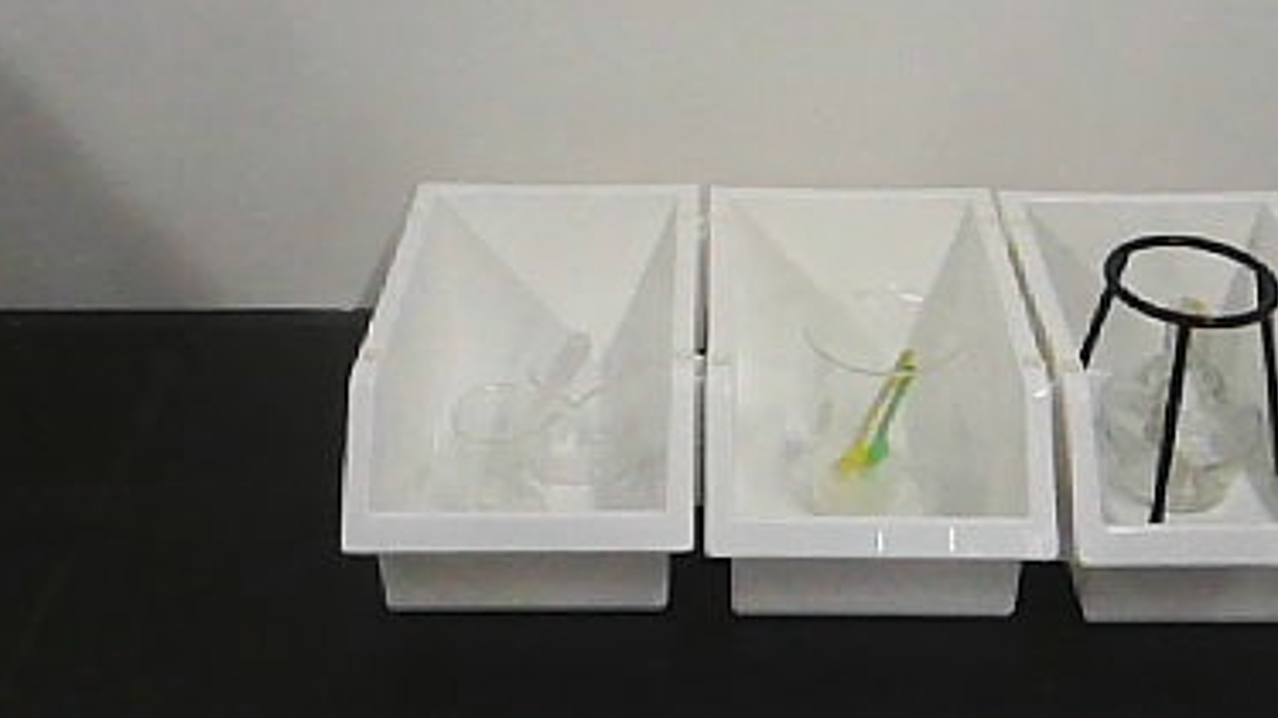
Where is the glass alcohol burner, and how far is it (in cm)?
(1136, 347), 93.9 cm
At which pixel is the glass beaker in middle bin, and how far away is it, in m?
(873, 432), 0.834 m
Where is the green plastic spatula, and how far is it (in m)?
(879, 453), 0.847 m
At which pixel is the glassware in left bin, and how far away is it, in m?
(527, 435), 0.879 m
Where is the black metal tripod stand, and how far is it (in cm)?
(1115, 258), 91.0 cm
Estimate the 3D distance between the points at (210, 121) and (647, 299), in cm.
27.3
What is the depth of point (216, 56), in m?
0.947
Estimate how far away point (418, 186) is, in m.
0.981
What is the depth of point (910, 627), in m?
0.767
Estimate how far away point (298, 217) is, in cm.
98.8
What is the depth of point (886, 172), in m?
0.976
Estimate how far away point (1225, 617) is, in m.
0.767
